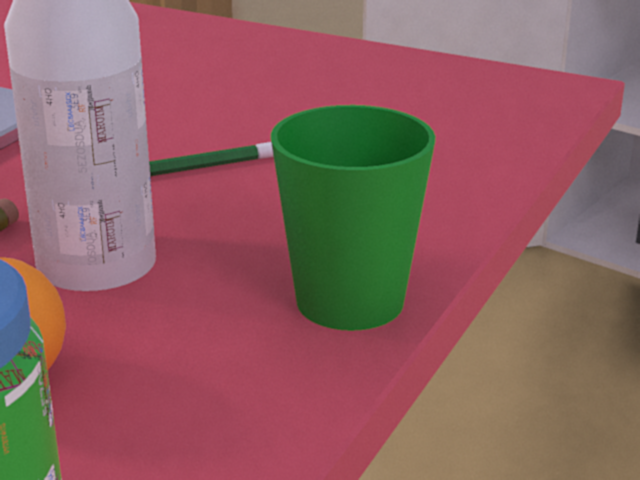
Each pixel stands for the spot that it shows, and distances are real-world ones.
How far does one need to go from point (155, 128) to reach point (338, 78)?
157 mm

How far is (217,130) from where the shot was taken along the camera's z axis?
775 mm

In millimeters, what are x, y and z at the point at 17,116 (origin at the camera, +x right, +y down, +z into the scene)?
(-147, -60, 564)

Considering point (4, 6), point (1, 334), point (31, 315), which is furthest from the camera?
point (4, 6)

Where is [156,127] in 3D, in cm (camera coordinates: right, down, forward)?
(-11.0, -7.6, 78.0)

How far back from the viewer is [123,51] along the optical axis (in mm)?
546

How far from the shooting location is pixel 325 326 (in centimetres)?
56.1

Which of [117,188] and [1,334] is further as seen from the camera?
[117,188]

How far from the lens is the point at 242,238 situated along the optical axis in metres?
0.641

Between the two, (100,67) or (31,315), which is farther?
(100,67)

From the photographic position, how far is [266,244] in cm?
63.5

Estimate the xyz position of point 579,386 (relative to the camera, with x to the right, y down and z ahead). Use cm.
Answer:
(35.5, 20.1, 159.0)

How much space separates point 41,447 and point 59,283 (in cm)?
26.3

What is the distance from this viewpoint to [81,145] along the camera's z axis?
21.78 inches

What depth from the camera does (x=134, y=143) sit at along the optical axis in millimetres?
571

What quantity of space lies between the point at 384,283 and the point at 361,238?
0.031m

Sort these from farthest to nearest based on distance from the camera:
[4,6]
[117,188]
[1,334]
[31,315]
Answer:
[4,6] > [117,188] > [31,315] > [1,334]

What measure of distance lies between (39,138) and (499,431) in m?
1.057

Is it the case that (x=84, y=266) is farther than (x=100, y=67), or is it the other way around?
(x=84, y=266)

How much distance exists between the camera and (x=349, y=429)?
491 mm

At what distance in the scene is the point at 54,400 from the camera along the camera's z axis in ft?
1.669

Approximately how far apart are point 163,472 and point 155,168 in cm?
28.0

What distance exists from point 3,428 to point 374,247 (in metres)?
0.245
